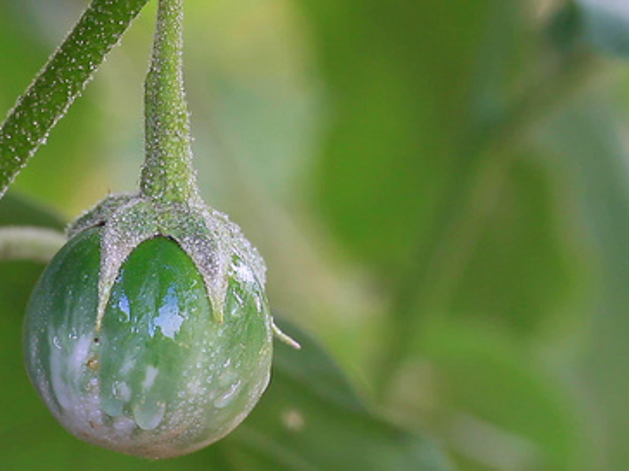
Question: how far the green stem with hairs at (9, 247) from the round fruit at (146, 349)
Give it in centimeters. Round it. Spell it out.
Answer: six centimetres

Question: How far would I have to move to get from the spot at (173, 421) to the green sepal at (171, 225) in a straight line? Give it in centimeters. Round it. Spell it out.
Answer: three centimetres

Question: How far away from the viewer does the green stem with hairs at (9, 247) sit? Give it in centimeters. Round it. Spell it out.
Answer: thirty-two centimetres

